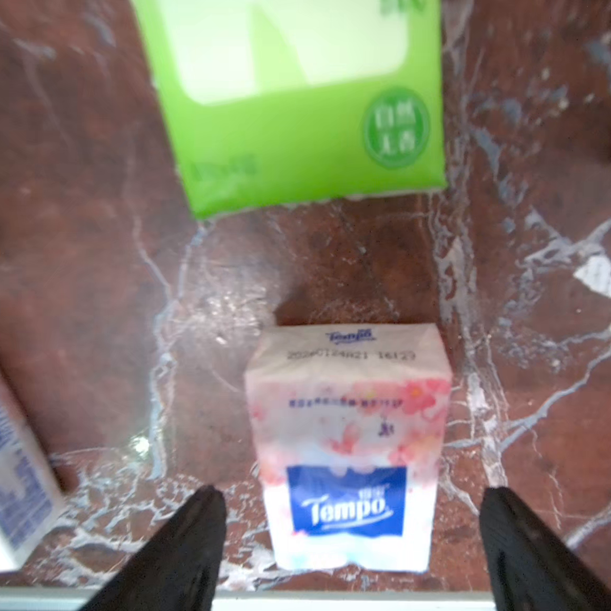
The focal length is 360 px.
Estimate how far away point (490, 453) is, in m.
0.13
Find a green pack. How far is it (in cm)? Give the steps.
Position in the image: (298, 67)
Opposite edges: (159, 98), (440, 90)
Size in the image = √((440 - 159)² + (98 - 90)²) = 281 px
Actual size ≈ 5.1 cm
Depth = focal length × actual size / size in the image = 360 × 5.1 / 281 = 6.5 cm
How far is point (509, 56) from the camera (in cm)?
8.4
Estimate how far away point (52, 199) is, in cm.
10.0
